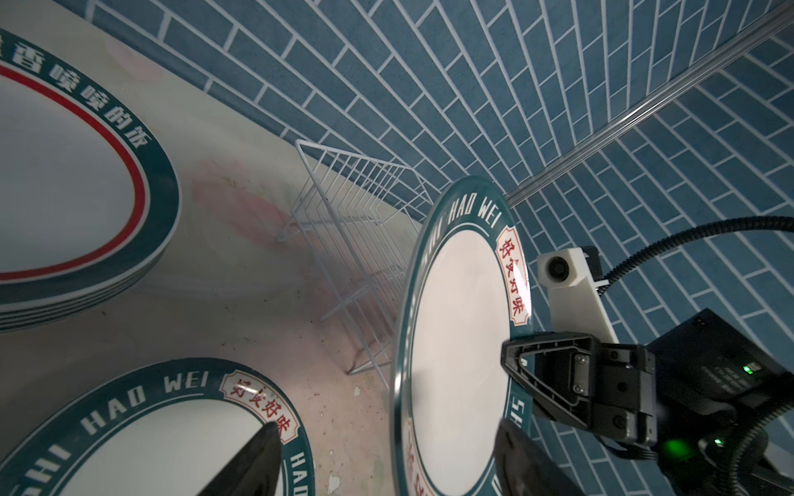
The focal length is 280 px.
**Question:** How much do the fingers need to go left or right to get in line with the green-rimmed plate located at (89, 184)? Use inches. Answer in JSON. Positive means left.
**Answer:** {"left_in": 8.7}

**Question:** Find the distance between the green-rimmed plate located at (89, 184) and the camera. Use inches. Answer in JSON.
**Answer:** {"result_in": 8.2}

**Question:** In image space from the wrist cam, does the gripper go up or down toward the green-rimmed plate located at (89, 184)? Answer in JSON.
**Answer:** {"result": "up"}

